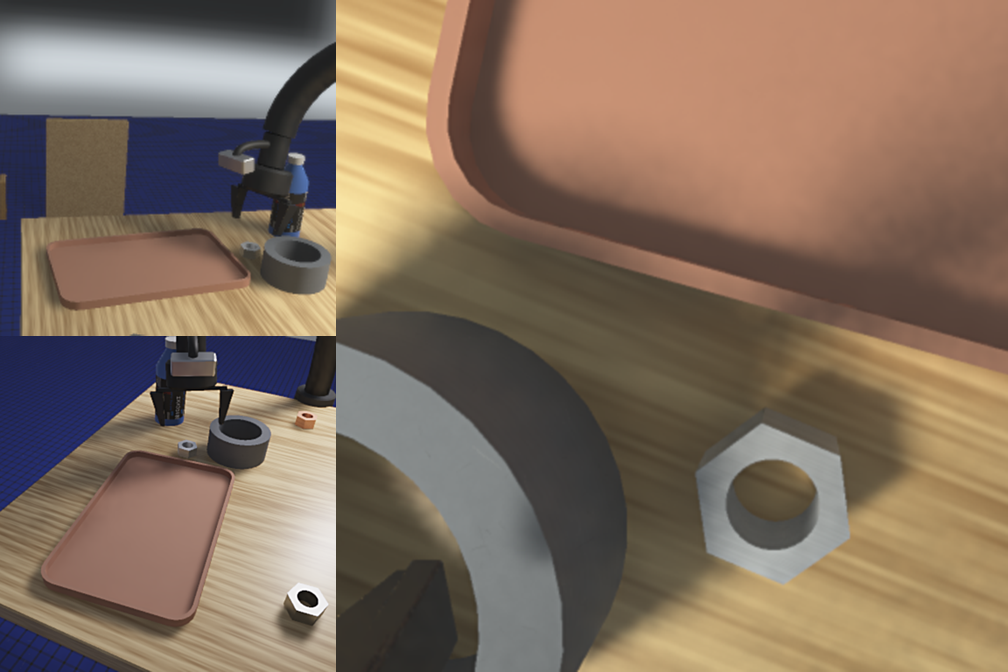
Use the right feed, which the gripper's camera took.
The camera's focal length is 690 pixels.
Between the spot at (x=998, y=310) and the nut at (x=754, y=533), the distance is 76 millimeters.
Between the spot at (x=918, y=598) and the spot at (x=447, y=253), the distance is 143 millimeters.
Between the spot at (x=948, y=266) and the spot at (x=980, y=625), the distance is 89 millimeters.
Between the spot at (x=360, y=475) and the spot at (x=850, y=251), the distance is 135 millimeters.
